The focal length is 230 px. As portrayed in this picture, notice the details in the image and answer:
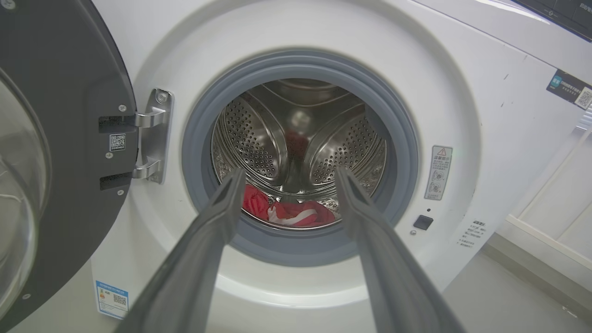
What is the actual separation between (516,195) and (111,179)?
0.534m

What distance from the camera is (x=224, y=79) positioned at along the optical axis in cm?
28.6

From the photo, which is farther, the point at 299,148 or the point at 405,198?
the point at 299,148

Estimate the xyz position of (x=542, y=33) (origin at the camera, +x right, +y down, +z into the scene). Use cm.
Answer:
(27.5, -14.1, 23.1)

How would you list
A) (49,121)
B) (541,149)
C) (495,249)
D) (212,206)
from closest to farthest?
(212,206) → (49,121) → (541,149) → (495,249)

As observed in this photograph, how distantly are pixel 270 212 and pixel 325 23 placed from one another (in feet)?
1.437

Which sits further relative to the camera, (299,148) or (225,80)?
(299,148)

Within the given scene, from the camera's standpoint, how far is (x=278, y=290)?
427 mm

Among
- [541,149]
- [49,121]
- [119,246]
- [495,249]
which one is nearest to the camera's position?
[49,121]

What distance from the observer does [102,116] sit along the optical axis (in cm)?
23.5

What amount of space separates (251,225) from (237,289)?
4.61 inches

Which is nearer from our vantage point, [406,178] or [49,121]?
[49,121]

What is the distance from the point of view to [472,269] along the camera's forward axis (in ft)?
3.749

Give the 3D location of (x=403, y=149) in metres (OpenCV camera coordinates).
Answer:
(0.148, -0.015, 0.305)

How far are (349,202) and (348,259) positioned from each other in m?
0.353

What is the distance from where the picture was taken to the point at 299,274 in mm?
411

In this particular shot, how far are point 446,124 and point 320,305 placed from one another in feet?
1.206

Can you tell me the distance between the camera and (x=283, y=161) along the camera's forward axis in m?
0.756

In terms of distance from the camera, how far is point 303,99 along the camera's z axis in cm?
66.3

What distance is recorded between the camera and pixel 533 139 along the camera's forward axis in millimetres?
272

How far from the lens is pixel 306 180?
2.569 ft

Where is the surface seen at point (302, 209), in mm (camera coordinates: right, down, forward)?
(22, 127, 584)

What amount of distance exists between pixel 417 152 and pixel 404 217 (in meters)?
0.108
